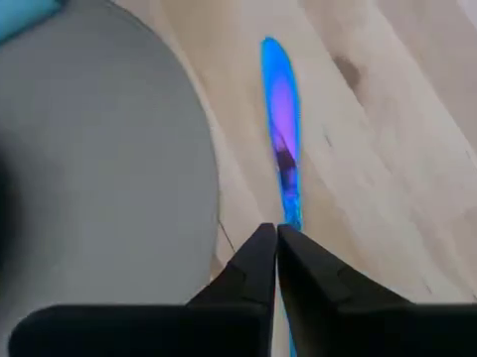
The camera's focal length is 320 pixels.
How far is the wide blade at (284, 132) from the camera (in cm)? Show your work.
Physical size ≈ 1.9 cm
Endpoints: (269, 134), (298, 131)
Size in the image = √((298 - 269)² + (134 - 131)²) = 29 px
Distance from the camera = focal length × physical size / size in the image = 320 × 1.9 / 29 = 21.0 cm
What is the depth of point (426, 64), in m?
0.203
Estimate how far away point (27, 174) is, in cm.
23.3
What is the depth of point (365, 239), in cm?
19.1
